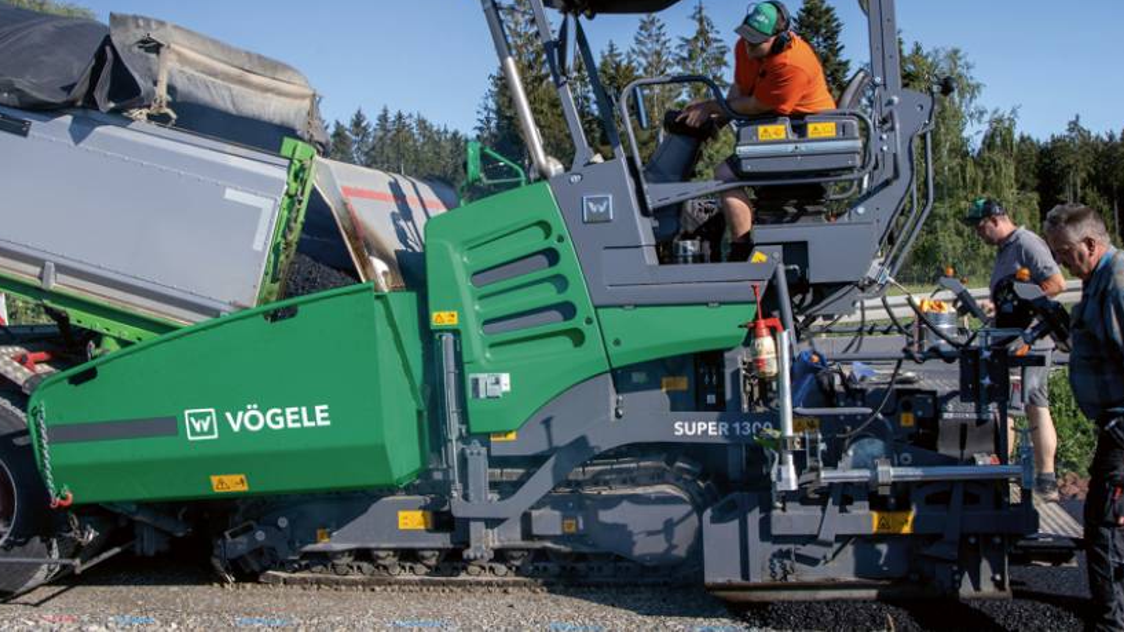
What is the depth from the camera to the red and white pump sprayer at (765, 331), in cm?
426.6
